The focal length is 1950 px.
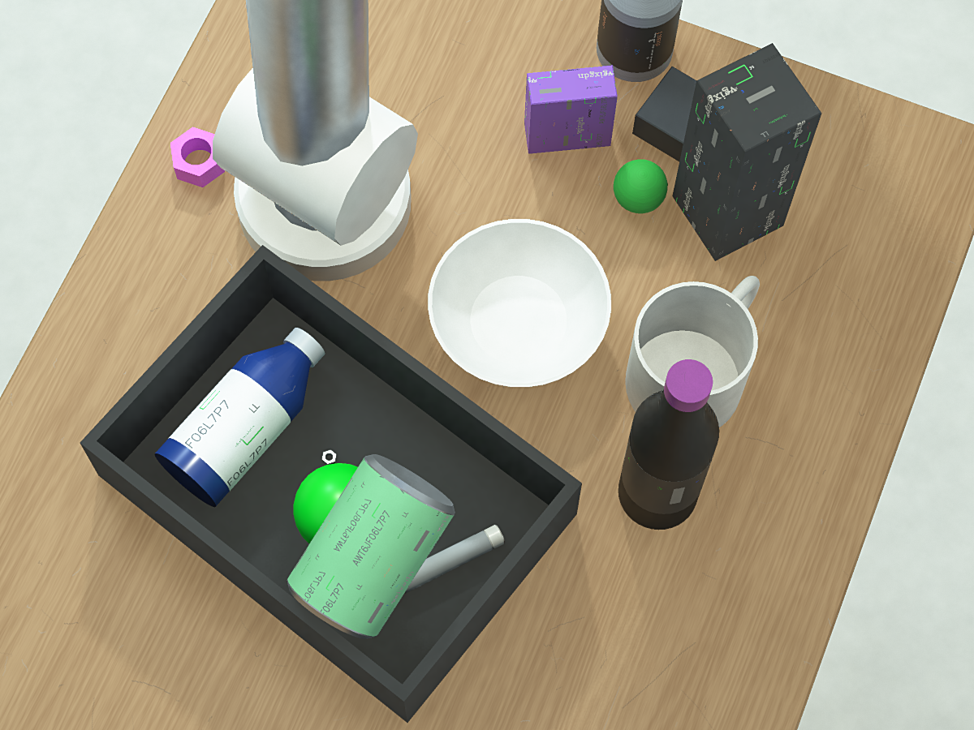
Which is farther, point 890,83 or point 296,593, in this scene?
point 890,83

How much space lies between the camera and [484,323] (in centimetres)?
151.0

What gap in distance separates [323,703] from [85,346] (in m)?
0.34

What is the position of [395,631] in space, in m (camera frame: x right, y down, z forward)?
(-0.067, 0.194, 1.421)

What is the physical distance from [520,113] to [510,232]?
0.13 m

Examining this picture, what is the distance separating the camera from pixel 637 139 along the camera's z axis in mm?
1574

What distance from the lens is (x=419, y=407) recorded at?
4.870 feet

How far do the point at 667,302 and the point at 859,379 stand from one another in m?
0.17

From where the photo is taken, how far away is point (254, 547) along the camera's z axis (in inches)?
56.85

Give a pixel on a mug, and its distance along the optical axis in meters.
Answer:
(698,336), 1.507 meters

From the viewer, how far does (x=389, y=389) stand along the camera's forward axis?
1490mm

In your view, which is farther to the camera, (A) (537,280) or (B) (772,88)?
(A) (537,280)

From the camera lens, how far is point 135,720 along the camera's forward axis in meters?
1.40

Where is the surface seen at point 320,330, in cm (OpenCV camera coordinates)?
(-12.8, -2.7, 150.1)

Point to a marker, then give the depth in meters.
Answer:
(458, 556), 1.426 meters

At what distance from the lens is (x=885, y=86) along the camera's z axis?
260.9 centimetres

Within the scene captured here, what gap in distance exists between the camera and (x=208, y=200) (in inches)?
61.09

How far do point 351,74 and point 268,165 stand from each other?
5.09 inches

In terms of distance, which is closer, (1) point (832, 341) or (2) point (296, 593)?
(2) point (296, 593)
